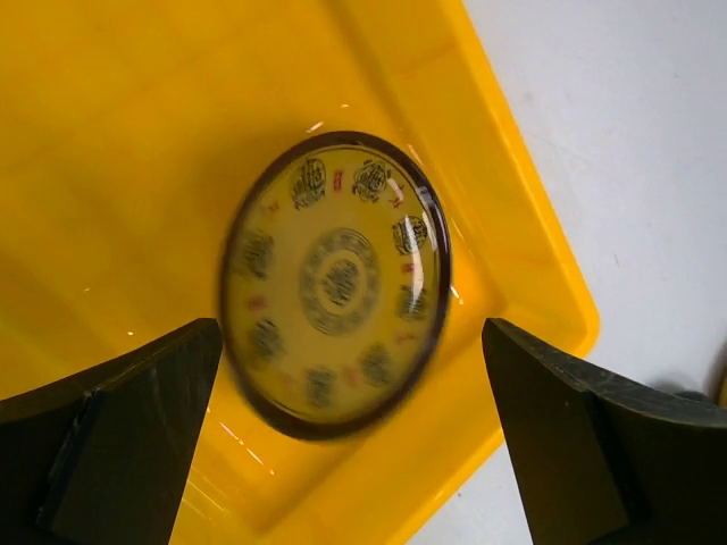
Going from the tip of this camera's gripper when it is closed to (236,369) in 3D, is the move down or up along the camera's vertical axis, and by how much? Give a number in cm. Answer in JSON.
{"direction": "down", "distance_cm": 2.8}

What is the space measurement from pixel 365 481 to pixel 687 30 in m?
0.399

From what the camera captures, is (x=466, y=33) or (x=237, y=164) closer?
(x=466, y=33)

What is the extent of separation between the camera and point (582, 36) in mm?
292

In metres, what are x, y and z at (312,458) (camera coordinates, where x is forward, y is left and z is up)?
(0.264, 0.032, -0.107)

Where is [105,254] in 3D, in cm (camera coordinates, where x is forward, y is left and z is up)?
(19.8, 11.7, 1.1)

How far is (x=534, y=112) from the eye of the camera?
0.286m

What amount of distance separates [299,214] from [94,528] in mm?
148

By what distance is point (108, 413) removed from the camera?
0.283ft

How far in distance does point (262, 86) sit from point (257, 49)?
17 millimetres

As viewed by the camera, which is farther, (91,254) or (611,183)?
(611,183)

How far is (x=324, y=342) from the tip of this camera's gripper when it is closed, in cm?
7.3

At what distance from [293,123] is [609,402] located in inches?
7.64

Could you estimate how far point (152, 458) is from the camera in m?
0.104

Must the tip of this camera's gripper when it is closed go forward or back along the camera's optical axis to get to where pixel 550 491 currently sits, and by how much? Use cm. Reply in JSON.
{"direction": "back", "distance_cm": 5.2}

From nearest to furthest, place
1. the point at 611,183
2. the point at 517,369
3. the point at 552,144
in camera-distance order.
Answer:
1. the point at 517,369
2. the point at 552,144
3. the point at 611,183

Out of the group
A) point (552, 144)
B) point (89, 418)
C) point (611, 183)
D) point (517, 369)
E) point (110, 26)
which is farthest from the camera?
point (611, 183)

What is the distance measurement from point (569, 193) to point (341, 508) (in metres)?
0.254

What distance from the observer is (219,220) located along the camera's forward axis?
0.216 metres

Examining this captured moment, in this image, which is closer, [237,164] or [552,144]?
[237,164]

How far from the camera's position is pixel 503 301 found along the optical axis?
29.7cm

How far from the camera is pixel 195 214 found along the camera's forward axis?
211 mm

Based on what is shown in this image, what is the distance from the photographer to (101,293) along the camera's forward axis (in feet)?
0.654

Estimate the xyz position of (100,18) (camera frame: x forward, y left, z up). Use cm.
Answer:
(18.1, 11.0, 10.7)

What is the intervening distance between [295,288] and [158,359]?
110 millimetres

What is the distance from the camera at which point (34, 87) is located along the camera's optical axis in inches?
6.95

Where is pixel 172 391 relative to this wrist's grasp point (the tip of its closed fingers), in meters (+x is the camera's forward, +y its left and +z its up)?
(-0.036, 0.044, -0.013)
